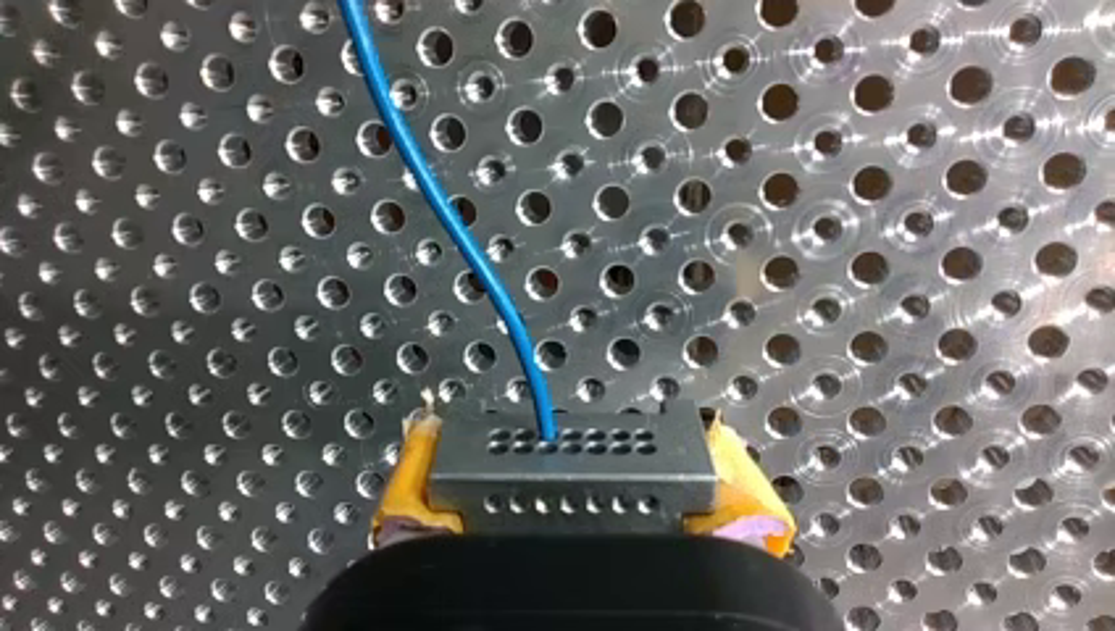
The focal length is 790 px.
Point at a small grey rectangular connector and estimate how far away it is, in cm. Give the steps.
Pixel: (621, 477)
Edge pixels: (429, 477), (710, 466)
Size in the image = sqrt((710 - 429)**2 + (477 - 466)**2) = 281 px
Real size ~ 4.3 cm
Distance from the camera = focal length * real size / size in the image = 790 * 4.3 / 281 = 12.1 cm
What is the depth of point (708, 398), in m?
0.209
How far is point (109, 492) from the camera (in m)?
0.260
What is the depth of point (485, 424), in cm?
13.2
